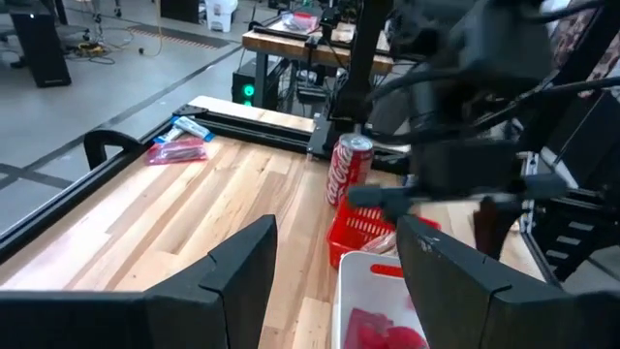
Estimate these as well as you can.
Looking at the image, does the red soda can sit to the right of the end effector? Yep
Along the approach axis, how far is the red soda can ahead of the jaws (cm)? 37.3 centimeters
